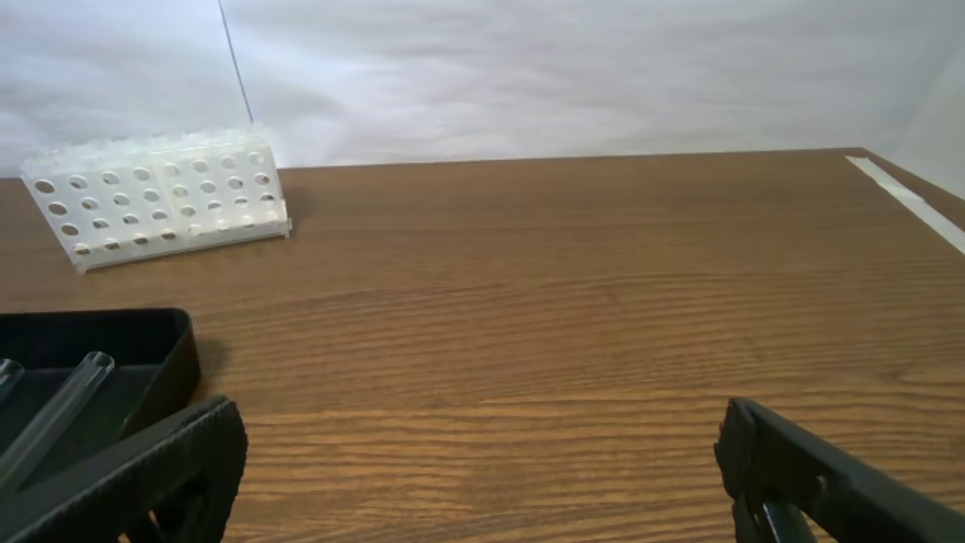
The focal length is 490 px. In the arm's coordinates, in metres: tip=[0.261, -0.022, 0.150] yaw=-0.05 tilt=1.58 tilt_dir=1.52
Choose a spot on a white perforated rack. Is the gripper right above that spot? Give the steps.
White perforated rack: pixel (159, 195)
Going straight down, the gripper lands: below the image
Offset right in the image ≈ -0.288 m
Offset up in the image ≈ 0.290 m
Image right, in the arm's axes = (cos(yaw), sin(yaw)) = (cos(-0.05), sin(-0.05)) = (0.999, -0.050)
Image up, in the arm's axes = (-sin(yaw), cos(yaw)) = (0.050, 0.999)
Move = offset right × image right + offset up × image up = -0.288 × (0.999, -0.050) + 0.290 × (0.050, 0.999) = (-0.273, 0.304) m
Target = tip + move = (0.261, -0.022) + (-0.273, 0.304) = (-0.012, 0.282) m
Length of the move = √((-0.273)² + 0.304²) = 0.409 m
Lined up (within 0.02 m)? 0.409 ≥ 0.02, so no
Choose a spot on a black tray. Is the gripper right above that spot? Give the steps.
Black tray: pixel (145, 337)
Going straight down, the gripper lands: below the image
Offset right in the image ≈ -0.232 m
Offset up in the image ≈ 0.163 m
Image right, in the arm's axes = (cos(yaw), sin(yaw)) = (cos(-0.05), sin(-0.05)) = (0.999, -0.050)
Image up, in the arm's axes = (-sin(yaw), cos(yaw)) = (0.050, 0.999)
Move = offset right × image right + offset up × image up = -0.232 × (0.999, -0.050) + 0.163 × (0.050, 0.999) = (-0.224, 0.174) m
Target = tip + move = (0.261, -0.022) + (-0.224, 0.174) = (0.037, 0.152) m
Length of the move = √((-0.224)² + 0.174²) = 0.284 m
Lined up (within 0.02 m)? 0.284 ≥ 0.02, so no
